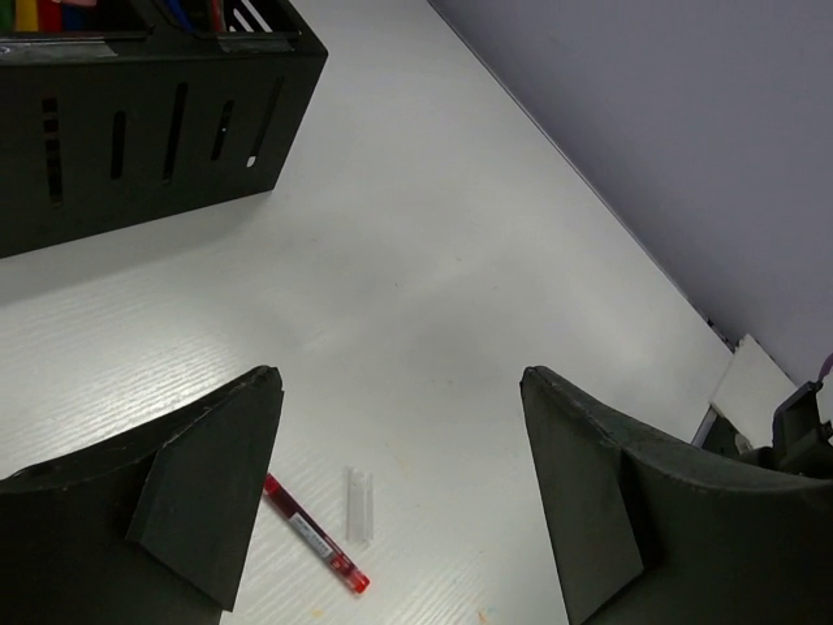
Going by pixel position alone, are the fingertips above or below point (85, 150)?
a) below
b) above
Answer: a
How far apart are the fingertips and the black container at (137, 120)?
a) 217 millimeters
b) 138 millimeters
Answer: a
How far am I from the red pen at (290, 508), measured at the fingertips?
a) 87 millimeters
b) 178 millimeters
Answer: b
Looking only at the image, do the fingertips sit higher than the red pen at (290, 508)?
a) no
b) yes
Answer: b
